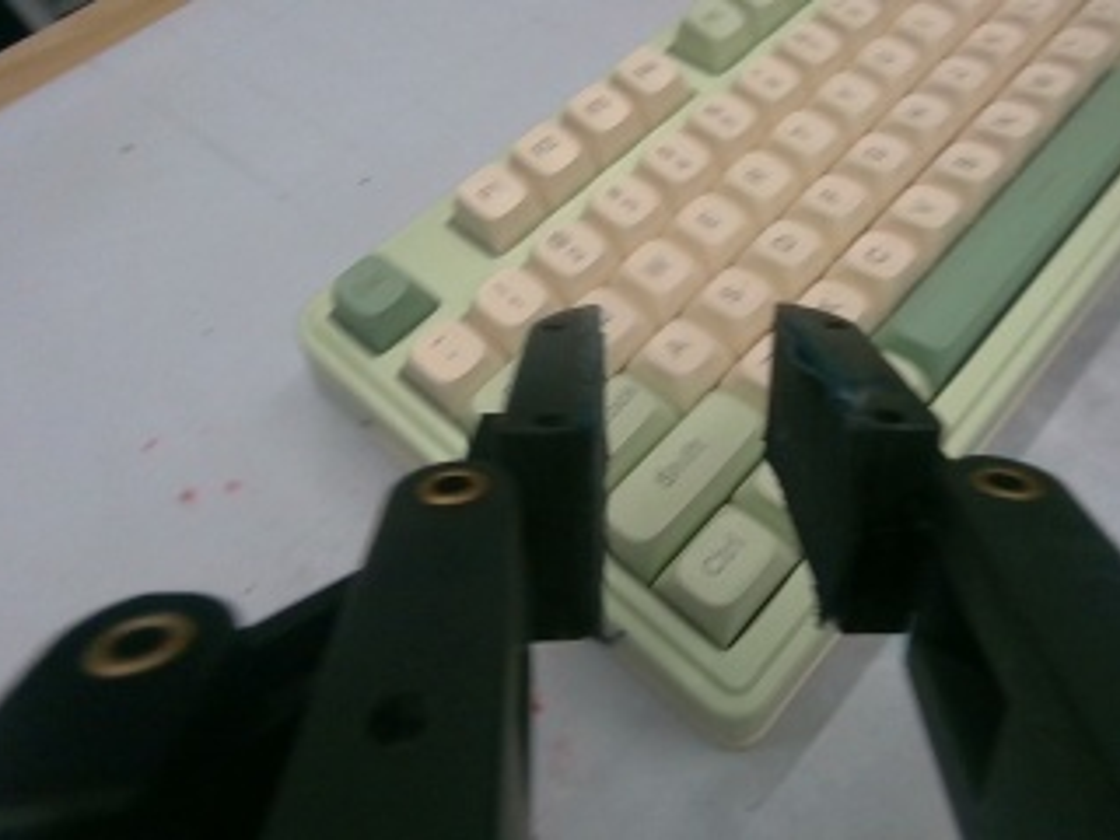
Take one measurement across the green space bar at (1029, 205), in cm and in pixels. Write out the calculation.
Physical size ~ 1.7 cm
Opposite edges: (1009, 187), (1064, 236)
Size in pixels = sqrt((1064 - 1009)**2 + (236 - 187)**2) = 74 px
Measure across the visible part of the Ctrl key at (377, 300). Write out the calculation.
Physical size ~ 1.9 cm
Opposite edges: (348, 330), (405, 273)
Size in pixels = sqrt((405 - 348)**2 + (330 - 273)**2) = 81 px
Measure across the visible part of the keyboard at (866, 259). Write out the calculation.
Physical size ~ 13.1 cm
Opposite edges: (615, 66), (1026, 382)
Size in pixels = sqrt((1026 - 615)**2 + (382 - 66)**2) = 518 px
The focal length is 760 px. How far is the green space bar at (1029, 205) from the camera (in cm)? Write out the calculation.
Distance = focal length * physical size / size in pixels = 760 * 1.7 / 74 = 17.5 cm
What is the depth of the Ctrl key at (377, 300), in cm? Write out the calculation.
Distance = focal length * physical size / size in pixels = 760 * 1.9 / 81 = 17.8 cm
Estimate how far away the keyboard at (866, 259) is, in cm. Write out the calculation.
Distance = focal length * physical size / size in pixels = 760 * 13.1 / 518 = 19.2 cm
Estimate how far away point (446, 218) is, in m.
0.196
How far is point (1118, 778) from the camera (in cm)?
4.8
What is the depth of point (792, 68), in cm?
20.3
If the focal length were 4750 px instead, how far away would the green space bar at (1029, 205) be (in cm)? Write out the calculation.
Distance = focal length * physical size / size in pixels = 4750 * 1.7 / 74 = 109.1 cm
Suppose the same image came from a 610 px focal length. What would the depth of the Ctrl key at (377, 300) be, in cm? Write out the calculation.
Distance = focal length * physical size / size in pixels = 610 * 1.9 / 81 = 14.3 cm
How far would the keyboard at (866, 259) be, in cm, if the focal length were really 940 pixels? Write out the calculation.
Distance = focal length * physical size / size in pixels = 940 * 13.1 / 518 = 23.8 cm
